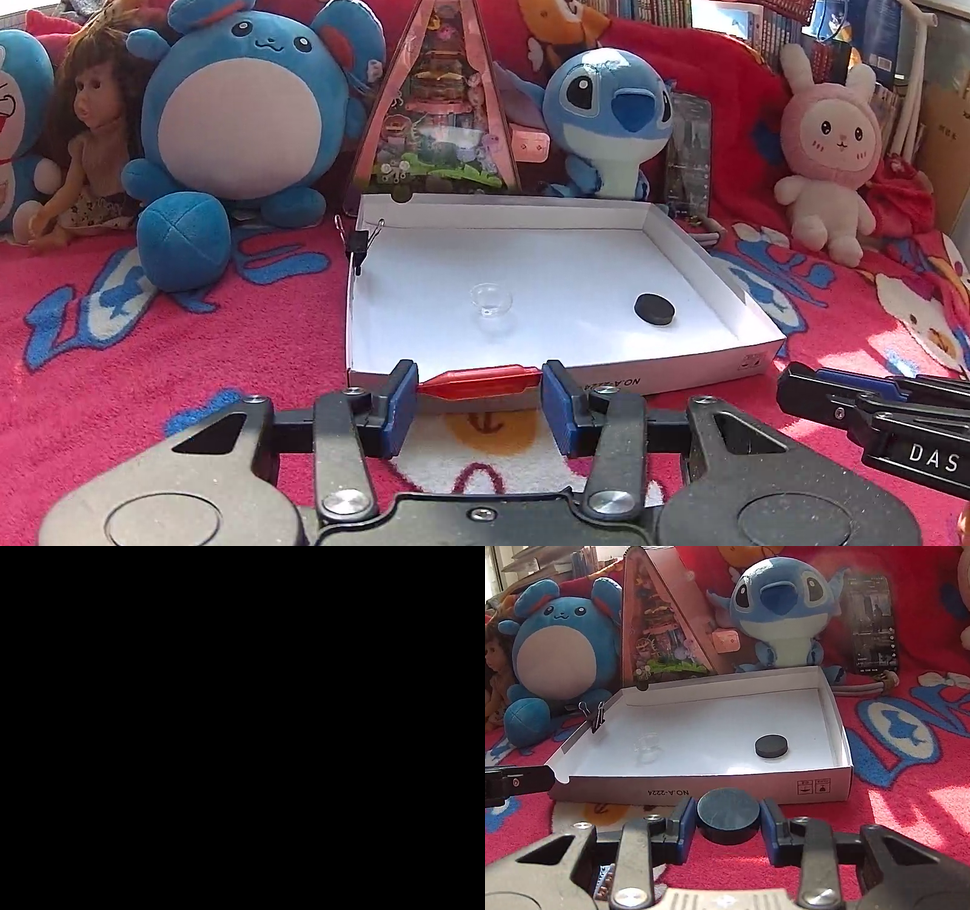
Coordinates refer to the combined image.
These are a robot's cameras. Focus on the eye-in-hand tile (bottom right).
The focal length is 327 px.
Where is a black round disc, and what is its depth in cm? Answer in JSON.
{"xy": [729, 813], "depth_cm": 12.4}
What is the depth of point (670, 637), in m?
0.478
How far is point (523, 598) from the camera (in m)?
0.435
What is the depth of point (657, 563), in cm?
41.6
